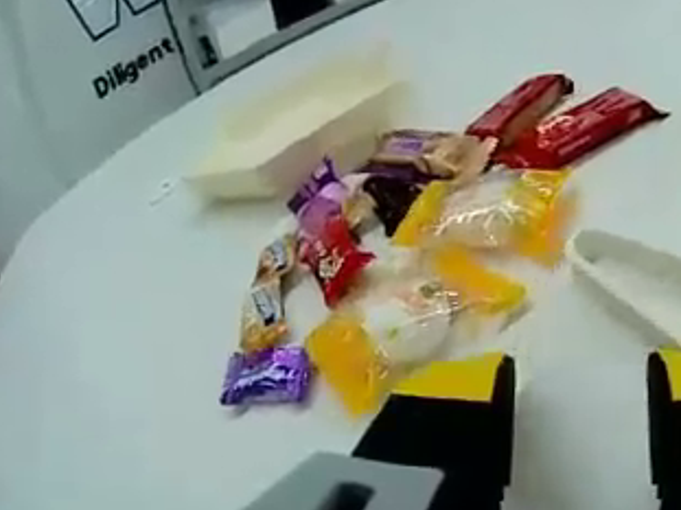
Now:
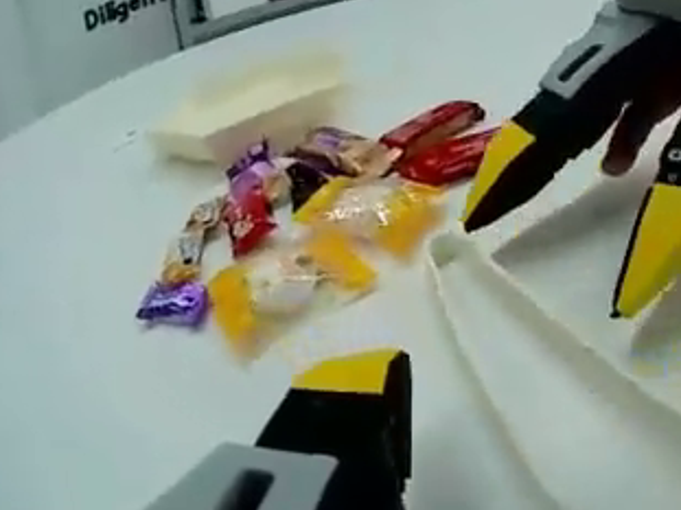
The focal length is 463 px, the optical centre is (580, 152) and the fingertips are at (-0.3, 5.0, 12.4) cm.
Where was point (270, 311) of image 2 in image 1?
[404, 363]
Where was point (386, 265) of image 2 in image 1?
[529, 274]
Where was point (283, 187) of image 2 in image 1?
[365, 207]
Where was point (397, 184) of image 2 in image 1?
[513, 177]
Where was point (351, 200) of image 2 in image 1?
[464, 205]
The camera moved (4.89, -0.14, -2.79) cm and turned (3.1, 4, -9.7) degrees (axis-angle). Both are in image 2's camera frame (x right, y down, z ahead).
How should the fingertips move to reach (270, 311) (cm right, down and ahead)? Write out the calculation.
Same point in image 1: (404, 363)
Lens distortion: too large to triangulate
Estimated depth ≈ 14.6 cm
Right of the camera ≈ -12.3 cm
Down from the camera ≈ 6.4 cm
Offset = (right, down, depth) - fingertips = (-12.3, 6.4, 14.6) - (-0.3, 5.0, 12.4) = (-12.0, 1.4, 2.2) cm
Between the fingers? no
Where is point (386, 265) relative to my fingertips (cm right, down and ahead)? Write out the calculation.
Same point in image 1: (529, 274)
Lens distortion: too large to triangulate
Estimated depth ≈ 19.0 cm
Right of the camera ≈ -8.7 cm
Down from the camera ≈ 5.1 cm
Offset = (right, down, depth) - fingertips = (-8.7, 5.1, 19.0) - (-0.3, 5.0, 12.4) = (-8.4, 0.1, 6.6) cm
Between the fingers? no
